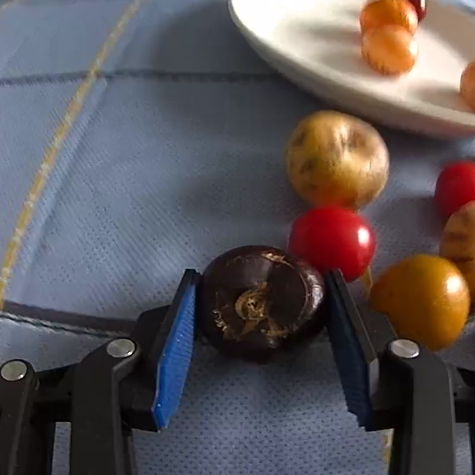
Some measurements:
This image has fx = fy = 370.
The dark purple fruit at column 261, row 298 — how wide is it in reality? Give it in centimeters. Number only. -> 3.7
how far apart the dark purple fruit at column 261, row 298 and the small orange fruit at column 390, row 9
Give it in centimeters. Number only. -> 23.9
At what distance from the camera does the dark purple fruit at column 261, row 298 appear? Give it in centimeters. Number only. -> 10.6
Guess how far the white plate is from the lens. Give it in centimeters. Number only. -> 28.6
